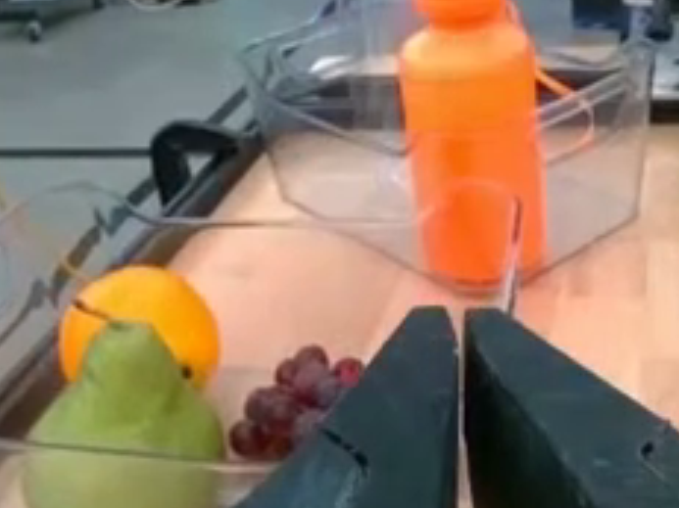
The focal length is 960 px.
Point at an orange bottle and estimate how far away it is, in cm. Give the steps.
Position in the image: (465, 57)
Endpoints: (405, 107), (536, 97)
Size in the image = √((536 − 405)² + (107 − 97)²) = 131 px
True size ≈ 6.8 cm
Depth = focal length × true size / size in the image = 960 × 6.8 / 131 = 49.8 cm
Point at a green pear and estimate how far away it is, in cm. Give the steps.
Position in the image: (101, 497)
Endpoints: (32, 428), (220, 436)
Size in the image = √((220 − 32)² + (436 − 428)²) = 188 px
True size ≈ 7.4 cm
Depth = focal length × true size / size in the image = 960 × 7.4 / 188 = 37.8 cm
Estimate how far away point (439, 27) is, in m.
0.49
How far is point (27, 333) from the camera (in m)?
0.48
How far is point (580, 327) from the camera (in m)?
0.49
